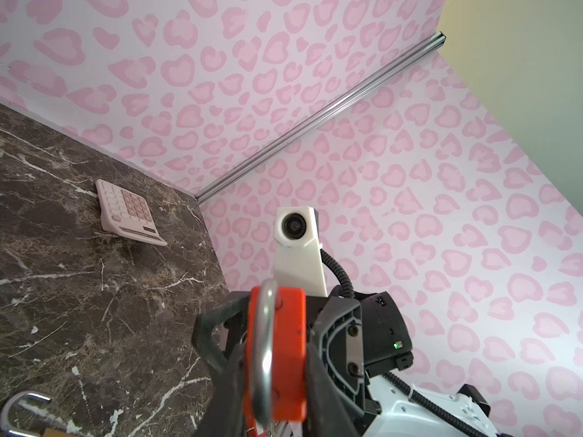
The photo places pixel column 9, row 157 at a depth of 33.2 cm.
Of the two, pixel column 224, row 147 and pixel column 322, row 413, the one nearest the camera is pixel column 322, row 413.
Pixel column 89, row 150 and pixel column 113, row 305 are 31.9 cm apart.
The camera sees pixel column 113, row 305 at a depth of 38.1 cm.
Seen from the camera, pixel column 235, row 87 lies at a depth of 60.8 cm.
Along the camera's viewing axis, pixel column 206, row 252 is 74.1 cm out.
